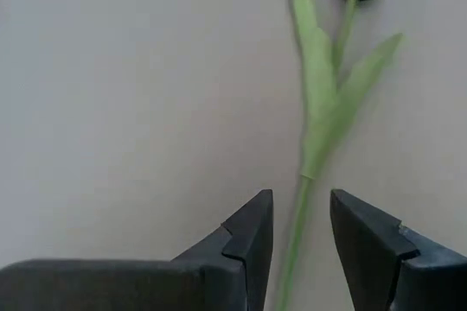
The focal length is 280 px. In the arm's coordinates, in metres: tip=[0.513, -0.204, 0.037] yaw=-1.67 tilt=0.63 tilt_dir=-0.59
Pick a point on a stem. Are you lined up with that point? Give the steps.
Stem: at (294, 233)
Spot straight below the gripper: (278, 208)
Error right in the image ~ 0.008 m
Error up in the image ~ -0.012 m
Image right, in the arm's axes = (cos(yaw), sin(yaw)) = (cos(-1.67), sin(-1.67)) = (-0.099, -0.995)
Image up, in the arm's axes = (-sin(yaw), cos(yaw)) = (0.995, -0.099)
Move = error right * image right + error up * image up = 0.008 * (-0.099, -0.995) + (-0.012) * (0.995, -0.099) = (-0.013, -0.007) m
Goal = tip + move = (0.513, -0.204) + (-0.013, -0.007) = (0.500, -0.211) m
Distance to move = sqrt((-0.013)**2 + (-0.007)**2) = 0.015 m
Lined up (within 0.02 m)? 0.015 < 0.02, so yes
